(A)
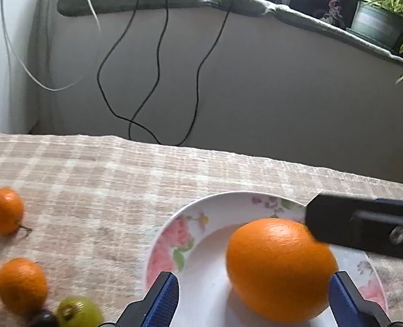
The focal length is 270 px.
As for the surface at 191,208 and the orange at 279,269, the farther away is the surface at 191,208.
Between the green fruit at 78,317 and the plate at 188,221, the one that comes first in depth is the green fruit.
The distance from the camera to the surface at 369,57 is 51.0 cm.
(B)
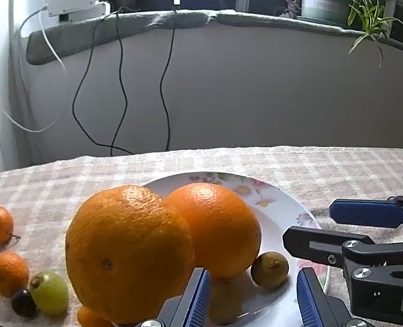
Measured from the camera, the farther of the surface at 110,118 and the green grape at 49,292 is the surface at 110,118.
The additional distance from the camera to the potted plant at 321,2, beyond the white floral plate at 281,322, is 43.2 cm.
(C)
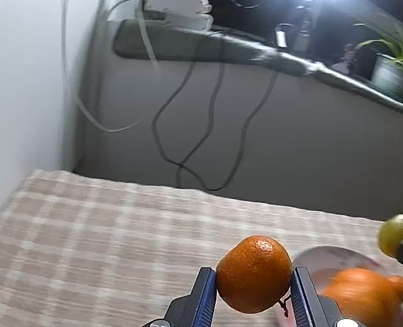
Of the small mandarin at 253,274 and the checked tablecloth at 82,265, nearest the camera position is the small mandarin.
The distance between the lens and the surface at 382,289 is 18.0 cm.
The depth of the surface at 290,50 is 62.4 cm.
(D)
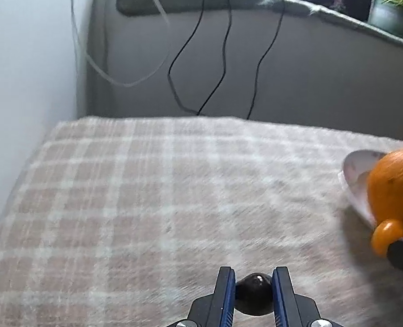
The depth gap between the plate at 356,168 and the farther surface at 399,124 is 45.4 cm.
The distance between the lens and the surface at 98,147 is 29.0 cm.
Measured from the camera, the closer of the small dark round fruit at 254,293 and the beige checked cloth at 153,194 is the small dark round fruit.
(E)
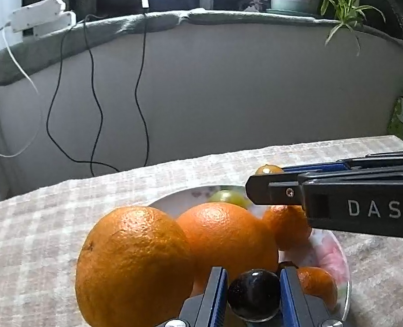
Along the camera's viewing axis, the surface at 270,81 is 62.1 cm out.
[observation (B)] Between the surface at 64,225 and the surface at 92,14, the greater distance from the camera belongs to the surface at 92,14.
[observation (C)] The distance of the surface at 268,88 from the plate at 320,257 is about 39.6 cm.
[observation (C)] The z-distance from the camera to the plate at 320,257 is 26.3 cm.
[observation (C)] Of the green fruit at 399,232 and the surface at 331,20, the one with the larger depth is the surface at 331,20.
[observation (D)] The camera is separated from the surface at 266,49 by 56.0 cm.
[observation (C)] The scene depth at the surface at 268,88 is 55.7 cm.
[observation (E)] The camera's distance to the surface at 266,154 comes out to 36.6 cm.
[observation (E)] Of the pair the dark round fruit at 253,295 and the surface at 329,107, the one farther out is the surface at 329,107.
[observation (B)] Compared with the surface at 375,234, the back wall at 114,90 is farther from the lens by 33.4 cm.
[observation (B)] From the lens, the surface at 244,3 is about 115.4 cm away.
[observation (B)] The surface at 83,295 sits 11.7 cm from the camera.
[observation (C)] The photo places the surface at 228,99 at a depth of 56.2 cm.
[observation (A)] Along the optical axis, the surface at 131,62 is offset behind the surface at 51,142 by 20.8 cm.
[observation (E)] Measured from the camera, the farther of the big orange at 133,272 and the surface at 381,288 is the surface at 381,288.
